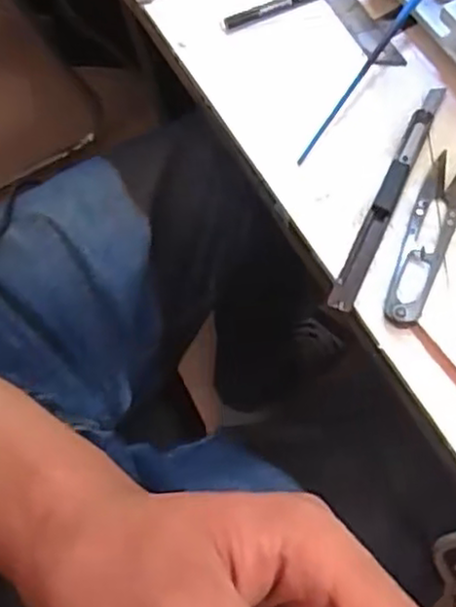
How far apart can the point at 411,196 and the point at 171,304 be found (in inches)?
9.45

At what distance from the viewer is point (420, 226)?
345 mm

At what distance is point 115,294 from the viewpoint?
484 mm

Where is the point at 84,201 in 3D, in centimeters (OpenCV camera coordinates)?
(-10.0, -7.4, 50.8)

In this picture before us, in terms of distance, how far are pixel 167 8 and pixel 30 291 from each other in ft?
0.659

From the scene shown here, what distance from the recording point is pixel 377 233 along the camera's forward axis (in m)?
0.347

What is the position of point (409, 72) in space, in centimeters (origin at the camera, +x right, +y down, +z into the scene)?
(10.5, -13.4, 38.7)

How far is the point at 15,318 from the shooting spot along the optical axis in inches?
18.39

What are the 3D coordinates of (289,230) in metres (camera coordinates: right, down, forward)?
(0.032, -0.038, 0.360)

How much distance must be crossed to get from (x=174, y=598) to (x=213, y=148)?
40.0 centimetres

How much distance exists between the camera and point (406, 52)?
393 mm

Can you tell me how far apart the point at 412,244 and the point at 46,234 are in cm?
26.2

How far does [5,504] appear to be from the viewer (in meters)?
0.237

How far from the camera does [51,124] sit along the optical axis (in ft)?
5.207

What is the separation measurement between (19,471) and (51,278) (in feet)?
0.824

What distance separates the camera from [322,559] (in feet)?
0.664

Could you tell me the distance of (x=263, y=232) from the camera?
0.519 metres

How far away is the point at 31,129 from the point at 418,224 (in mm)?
1405
